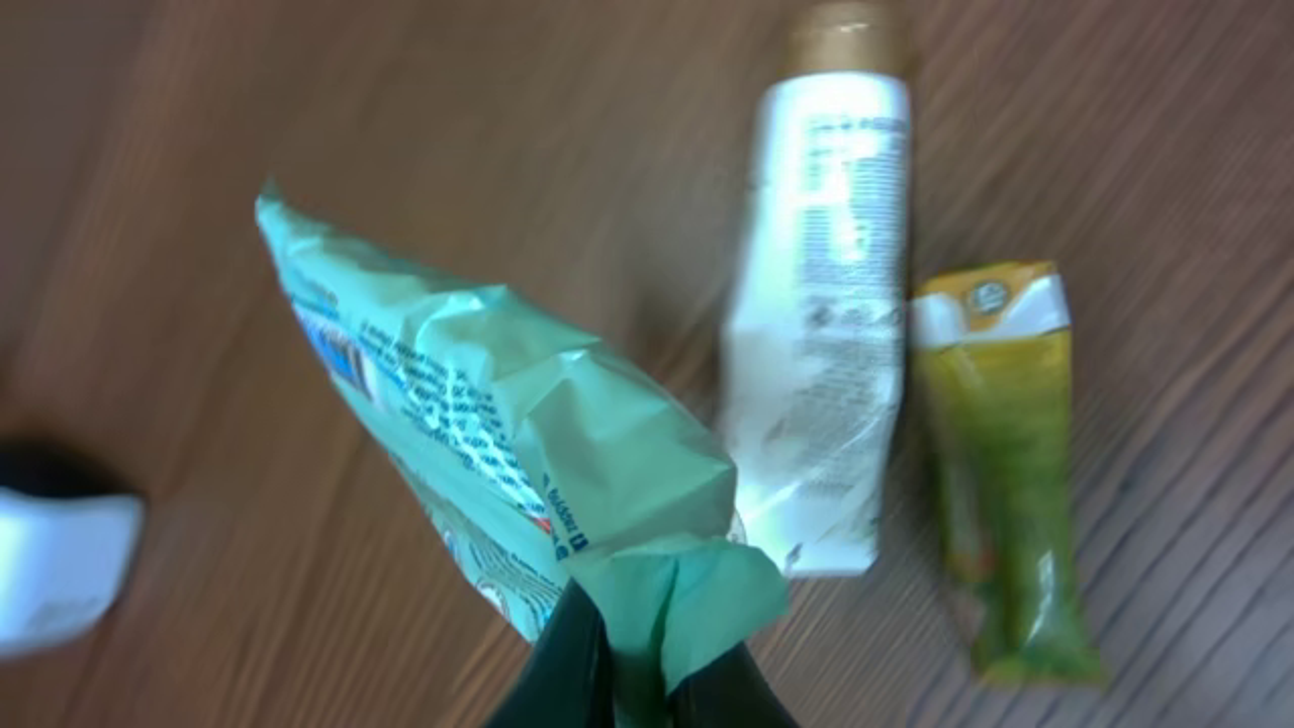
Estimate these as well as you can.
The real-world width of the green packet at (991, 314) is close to 1.7 inches.
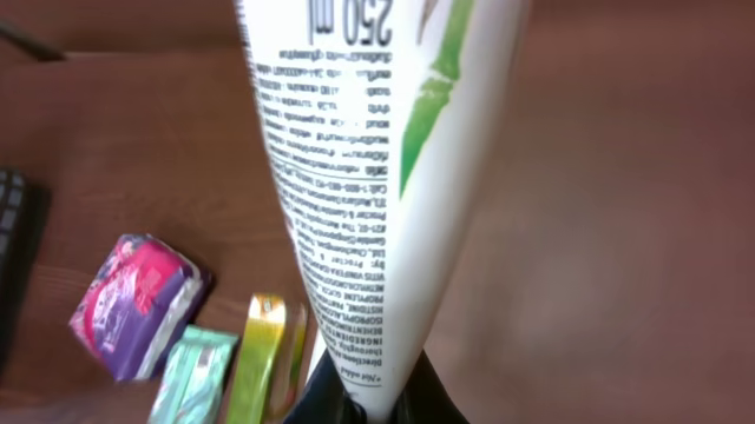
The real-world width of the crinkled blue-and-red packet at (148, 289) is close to 4.9 inches.
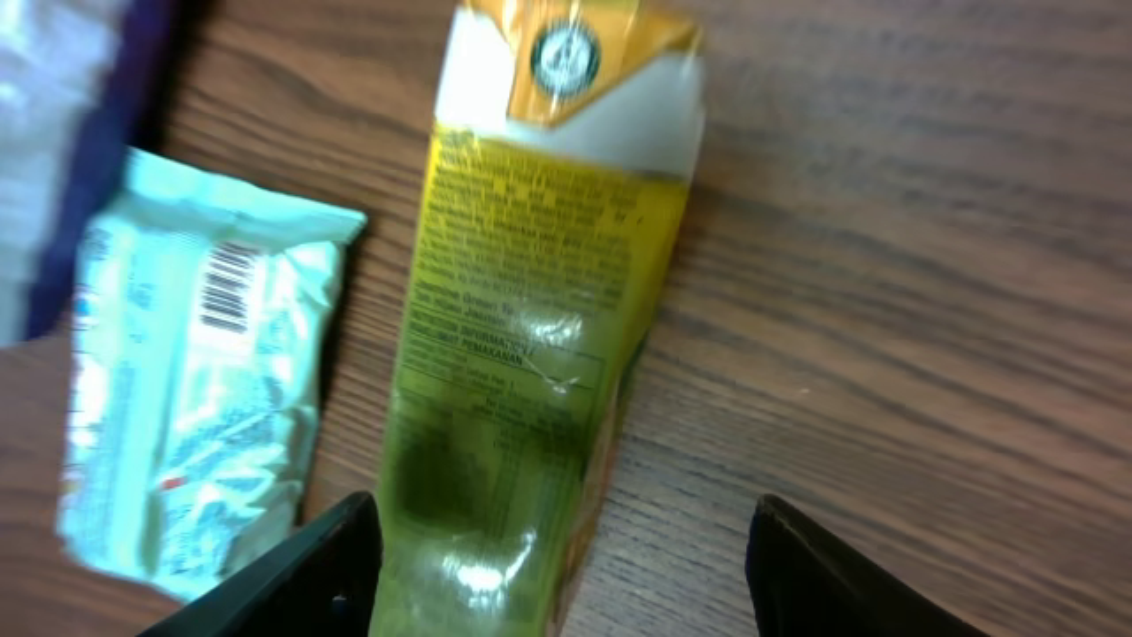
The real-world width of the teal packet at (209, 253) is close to 2.8 inches.
